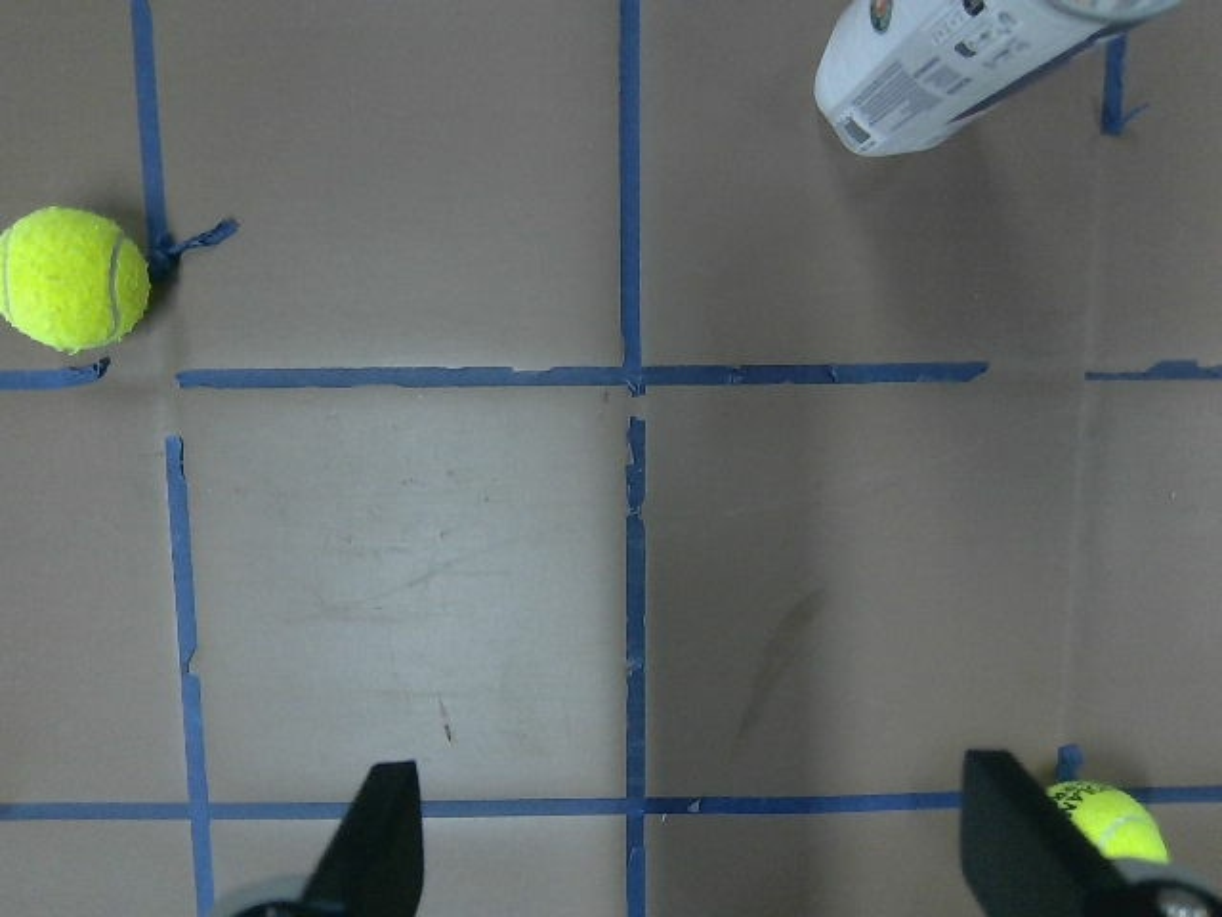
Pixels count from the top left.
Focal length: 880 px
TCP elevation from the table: 30.9 centimetres
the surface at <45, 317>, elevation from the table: 5.3 centimetres
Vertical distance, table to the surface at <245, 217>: 0.0 centimetres
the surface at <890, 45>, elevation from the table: 8.9 centimetres
